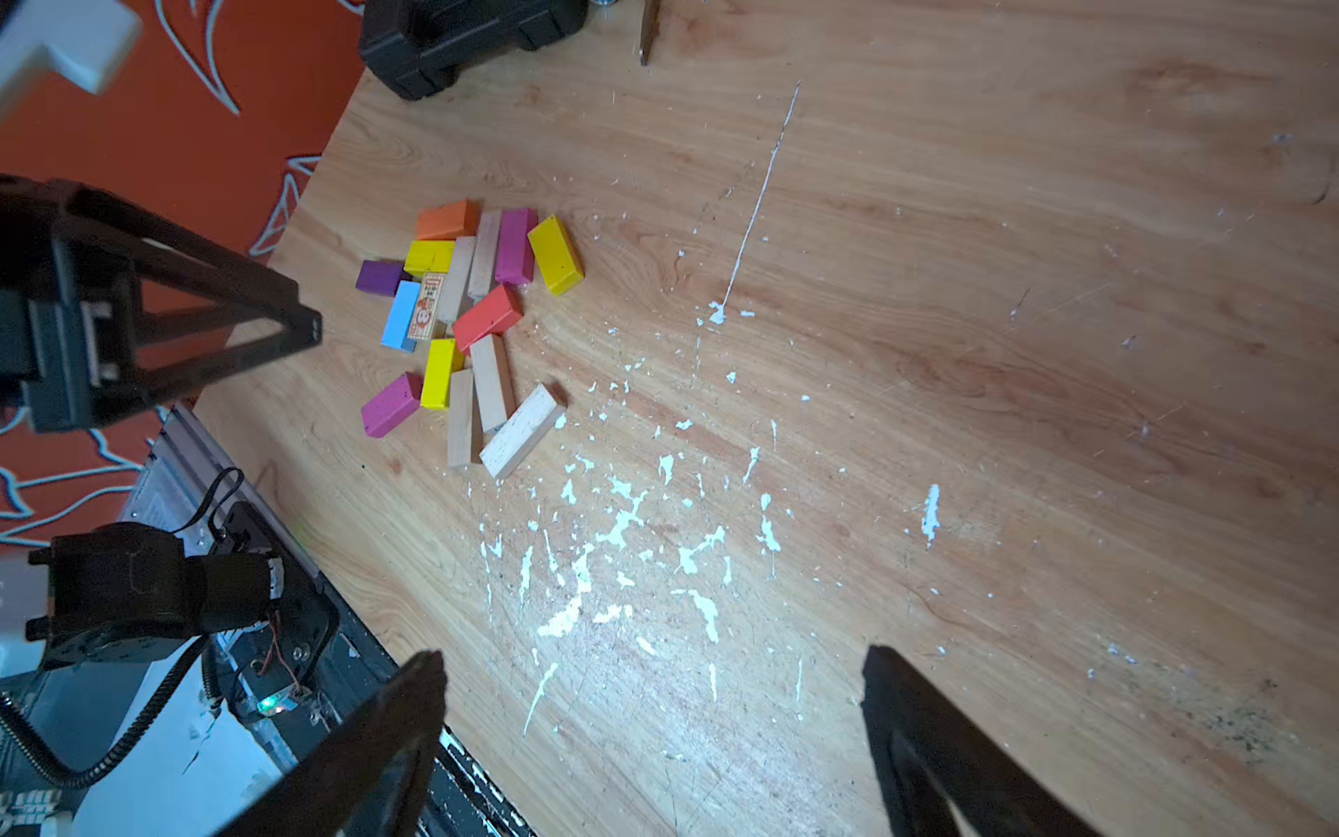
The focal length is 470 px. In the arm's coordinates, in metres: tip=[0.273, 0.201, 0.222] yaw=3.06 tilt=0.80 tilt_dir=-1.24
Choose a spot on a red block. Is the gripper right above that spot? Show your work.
Red block: at (495, 312)
Going straight down, the gripper lands at: (789, 585)
Offset right in the picture: about -0.229 m
Offset up in the picture: about 0.196 m
Picture right, in the arm's axes = (cos(yaw), sin(yaw)) = (cos(3.06), sin(3.06)) = (-0.997, 0.082)
Picture up, in the arm's axes = (-sin(yaw), cos(yaw)) = (-0.082, -0.997)
Move = offset right * picture right + offset up * picture up = -0.229 * (-0.997, 0.082) + 0.196 * (-0.082, -0.997) = (0.212, -0.214) m
Target = tip + move = (0.273, 0.201) + (0.212, -0.214) = (0.485, -0.013) m
Distance to move = sqrt(0.212^2 + (-0.214)^2) = 0.301 m
Lined up (within 0.02 m)? 0.301 >= 0.02, so no
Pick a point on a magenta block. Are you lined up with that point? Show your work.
Magenta block: at (392, 405)
Going straight down, the gripper lands at: (789, 585)
Offset right in the picture: about -0.338 m
Offset up in the picture: about 0.130 m
Picture right, in the arm's axes = (cos(yaw), sin(yaw)) = (cos(3.06), sin(3.06)) = (-0.997, 0.082)
Picture up, in the arm's axes = (-sin(yaw), cos(yaw)) = (-0.082, -0.997)
Move = offset right * picture right + offset up * picture up = -0.338 * (-0.997, 0.082) + 0.130 * (-0.082, -0.997) = (0.326, -0.157) m
Target = tip + move = (0.273, 0.201) + (0.326, -0.157) = (0.599, 0.044) m
Distance to move = sqrt(0.326^2 + (-0.157)^2) = 0.362 m
Lined up (within 0.02 m)? 0.362 >= 0.02, so no
